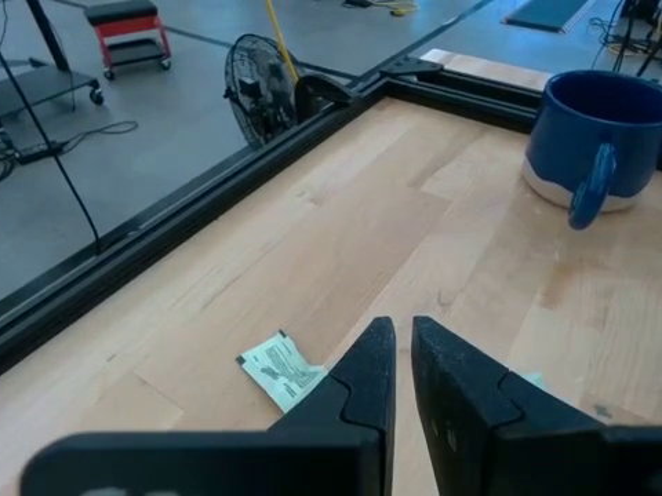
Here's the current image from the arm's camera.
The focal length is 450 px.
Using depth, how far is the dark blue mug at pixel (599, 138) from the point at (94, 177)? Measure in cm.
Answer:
213.8 cm
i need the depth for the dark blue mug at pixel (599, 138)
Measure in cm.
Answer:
31.7 cm
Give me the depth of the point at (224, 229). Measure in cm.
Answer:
37.4 cm
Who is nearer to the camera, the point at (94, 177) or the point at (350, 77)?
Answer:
The point at (94, 177)
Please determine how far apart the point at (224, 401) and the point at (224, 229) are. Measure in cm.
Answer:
15.7 cm
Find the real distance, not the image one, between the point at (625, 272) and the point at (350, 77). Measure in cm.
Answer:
267.9 cm
